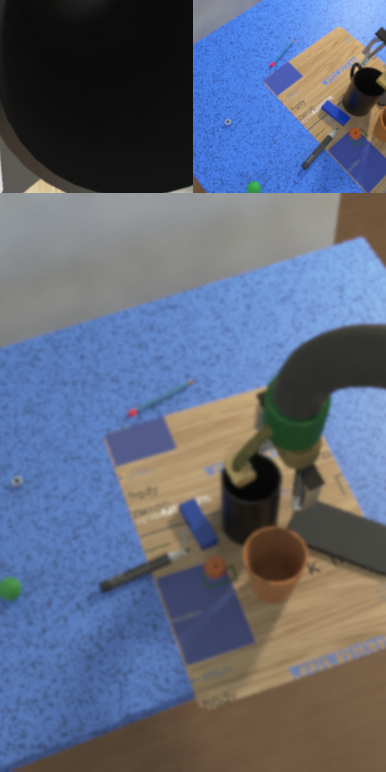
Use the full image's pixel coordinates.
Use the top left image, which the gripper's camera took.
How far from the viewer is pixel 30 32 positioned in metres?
0.169

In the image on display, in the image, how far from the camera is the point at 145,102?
13.2cm

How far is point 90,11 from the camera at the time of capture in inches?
6.72

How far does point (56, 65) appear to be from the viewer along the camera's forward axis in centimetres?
15.9

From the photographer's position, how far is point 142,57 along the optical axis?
0.531ft

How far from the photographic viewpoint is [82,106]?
0.130 meters

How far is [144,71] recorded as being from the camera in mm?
152

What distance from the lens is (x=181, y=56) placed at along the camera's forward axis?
13.8 centimetres
